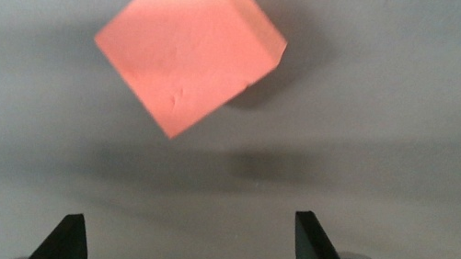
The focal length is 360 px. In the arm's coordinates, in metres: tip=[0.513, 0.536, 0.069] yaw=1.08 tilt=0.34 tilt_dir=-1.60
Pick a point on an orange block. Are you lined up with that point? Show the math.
Orange block: pixel (192, 41)
Where the gripper would land: (230, 153)
Error right in the picture ≈ 0.000 m
Error up in the picture ≈ 0.081 m
Picture right, in the arm's axes = (cos(yaw), sin(yaw)) = (cos(1.08), sin(1.08)) = (0.471, 0.882)
Picture up, in the arm's axes = (-sin(yaw), cos(yaw)) = (-0.882, 0.471)
Move = error right × picture right + error up × picture up = 0.000 × (0.471, 0.882) + 0.081 × (-0.882, 0.471) = (-0.071, 0.038) m
Target = tip + move = (0.513, 0.536) + (-0.071, 0.038) = (0.442, 0.574) m
Length of the move = √((-0.071)² + 0.038²) = 0.081 m
Lined up (within 0.02 m)? 0.081 ≥ 0.02, so no
